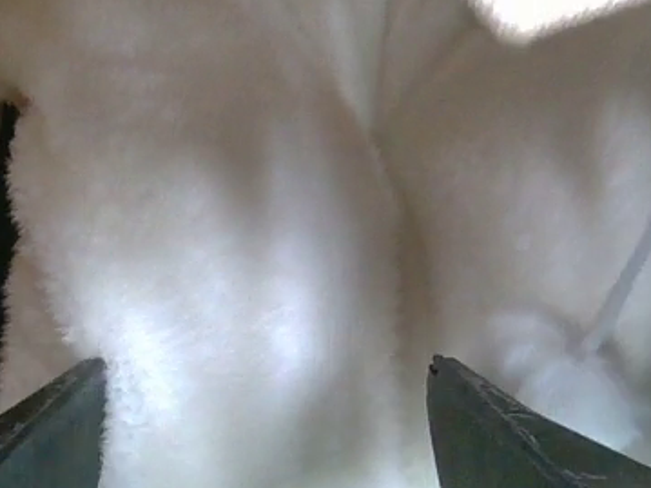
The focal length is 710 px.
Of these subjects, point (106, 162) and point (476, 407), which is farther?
point (106, 162)

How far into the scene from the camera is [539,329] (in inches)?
7.51

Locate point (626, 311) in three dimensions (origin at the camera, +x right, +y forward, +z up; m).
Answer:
(0.080, 0.194, -0.018)

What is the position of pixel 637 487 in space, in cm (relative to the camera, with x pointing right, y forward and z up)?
(3.6, 8.3, -2.9)

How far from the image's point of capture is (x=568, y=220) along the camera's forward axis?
0.176 metres

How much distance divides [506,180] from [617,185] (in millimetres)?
28

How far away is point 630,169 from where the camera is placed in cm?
17.9

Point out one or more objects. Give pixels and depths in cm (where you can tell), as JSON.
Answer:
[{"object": "fluffy white pillow", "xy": [236, 218]}, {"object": "white pom-pom", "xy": [544, 374], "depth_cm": 19.2}]

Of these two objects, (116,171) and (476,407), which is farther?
(116,171)

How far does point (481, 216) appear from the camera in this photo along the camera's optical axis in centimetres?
17.5

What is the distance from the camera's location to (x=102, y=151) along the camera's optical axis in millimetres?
144

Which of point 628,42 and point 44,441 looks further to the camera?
point 628,42

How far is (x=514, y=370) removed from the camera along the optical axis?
0.626 ft

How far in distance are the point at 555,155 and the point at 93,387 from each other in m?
0.121

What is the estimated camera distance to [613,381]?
19.5 centimetres

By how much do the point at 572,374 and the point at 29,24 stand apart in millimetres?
159

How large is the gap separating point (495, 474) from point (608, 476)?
2.3 centimetres

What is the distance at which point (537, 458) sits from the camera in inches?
3.67
